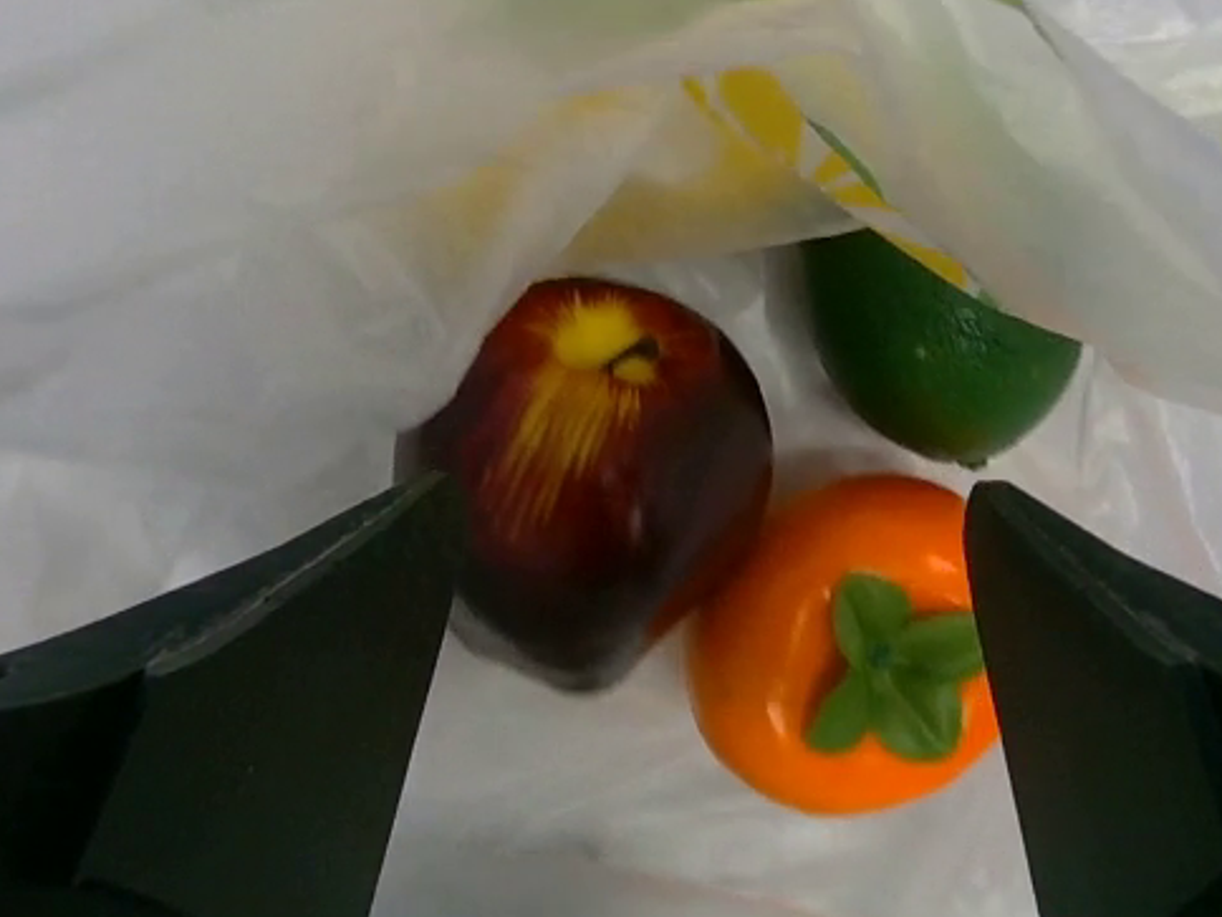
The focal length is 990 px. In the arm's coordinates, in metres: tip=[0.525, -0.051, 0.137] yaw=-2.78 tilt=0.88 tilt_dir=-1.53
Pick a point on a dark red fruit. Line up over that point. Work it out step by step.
Dark red fruit: pixel (604, 471)
Spot straight below the gripper: (665, 470)
Offset right in the image: about -0.010 m
Offset up in the image: about 0.001 m
Image right, in the arm's axes = (cos(yaw), sin(yaw)) = (cos(-2.78), sin(-2.78)) = (-0.935, -0.354)
Image up, in the arm's axes = (-sin(yaw), cos(yaw)) = (0.354, -0.935)
Move = offset right * image right + offset up * image up = -0.010 * (-0.935, -0.354) + 0.001 * (0.354, -0.935) = (0.010, 0.003) m
Goal = tip + move = (0.525, -0.051) + (0.010, 0.003) = (0.535, -0.048) m
Distance to move = sqrt(0.010^2 + 0.003^2) = 0.010 m
Lined up before moving (within 0.02 m)? 0.010 < 0.02, so yes
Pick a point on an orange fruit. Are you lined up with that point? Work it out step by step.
Orange fruit: pixel (849, 645)
Spot straight below the gripper: (665, 470)
Offset right in the image: about 0.050 m
Offset up in the image: about -0.046 m
Image right, in the arm's axes = (cos(yaw), sin(yaw)) = (cos(-2.78), sin(-2.78)) = (-0.935, -0.354)
Image up, in the arm's axes = (-sin(yaw), cos(yaw)) = (0.354, -0.935)
Move = offset right * image right + offset up * image up = 0.050 * (-0.935, -0.354) + (-0.046) * (0.354, -0.935) = (-0.063, 0.025) m
Goal = tip + move = (0.525, -0.051) + (-0.063, 0.025) = (0.462, -0.026) m
Distance to move = sqrt((-0.063)^2 + 0.025^2) = 0.068 m
Lined up (within 0.02 m)? 0.068 >= 0.02, so no
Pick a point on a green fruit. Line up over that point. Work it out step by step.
Green fruit: pixel (937, 349)
Spot straight below the gripper: (665, 470)
Offset right in the image: about 0.066 m
Offset up in the image: about 0.020 m
Image right, in the arm's axes = (cos(yaw), sin(yaw)) = (cos(-2.78), sin(-2.78)) = (-0.935, -0.354)
Image up, in the arm's axes = (-sin(yaw), cos(yaw)) = (0.354, -0.935)
Move = offset right * image right + offset up * image up = 0.066 * (-0.935, -0.354) + 0.020 * (0.354, -0.935) = (-0.055, -0.042) m
Goal = tip + move = (0.525, -0.051) + (-0.055, -0.042) = (0.470, -0.093) m
Distance to move = sqrt((-0.055)^2 + (-0.042)^2) = 0.069 m
Lined up before moving (within 0.02 m)? 0.069 >= 0.02, so no
